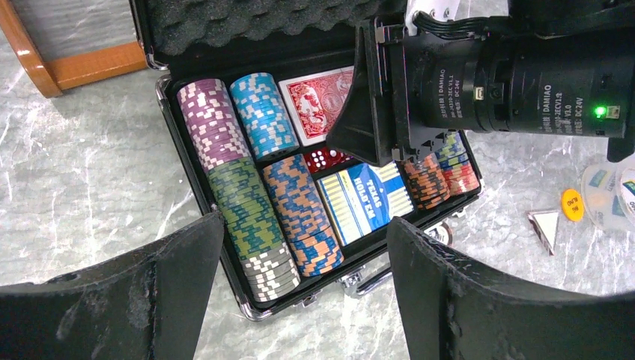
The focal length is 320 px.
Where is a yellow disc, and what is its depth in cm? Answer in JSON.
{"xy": [572, 202], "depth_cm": 49.0}
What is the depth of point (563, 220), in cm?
47.8
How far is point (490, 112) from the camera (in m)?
0.181
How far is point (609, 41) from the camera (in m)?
0.142
